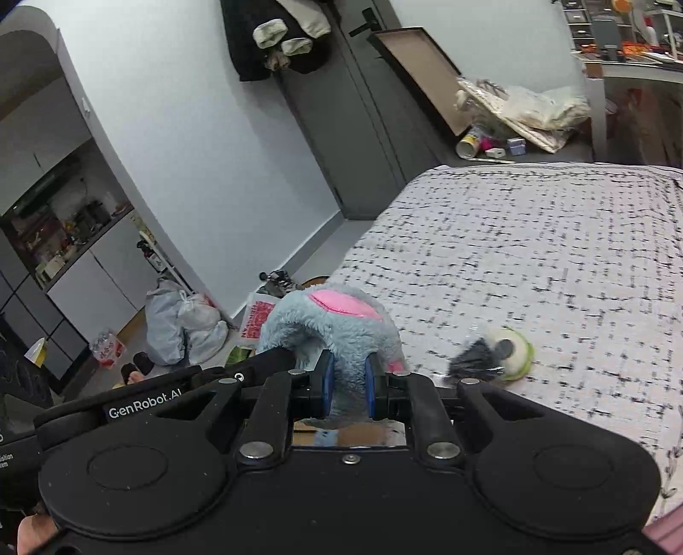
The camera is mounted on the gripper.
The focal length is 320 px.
Operator: What's the camera-distance offset of the spot at (234, 31) beyond the spot at (397, 501) (millimeters)? Tell me briefly.
Robot: Close to 957 millimeters.
Operator: Range to the spot at (594, 345) (millimeters)? Tell me briefly.
Robot: Close to 261 millimeters.
Operator: Need depth of the spot at (321, 9) from the camera. Measure in millimeters. Tell me briefly.
Robot: 964 millimeters from the camera.
Operator: Could you estimate how much farther the spot at (120, 207) is from the camera than the spot at (391, 119) (millimeters)? Tell me briefly.
Robot: It's 667 millimeters farther away.
Operator: Q: distance between the spot at (103, 249) and the spot at (594, 345) (millimeters)? Tell me briefly.
Robot: I get 2591 millimeters.
Operator: how far away is the spot at (103, 249) from the camera in this shot
Measure in millimeters. Tell me briefly.
Robot: I'd say 1797 millimeters.
Operator: Work out how far the spot at (397, 501) is from the spot at (321, 9). Measure in millimeters. Tell me briefly.
Robot: Approximately 1495 millimeters.
Operator: Can you estimate how far the spot at (120, 207) is from the spot at (234, 31) (millimeters)? Tell me briefly.
Robot: ~1660 millimeters
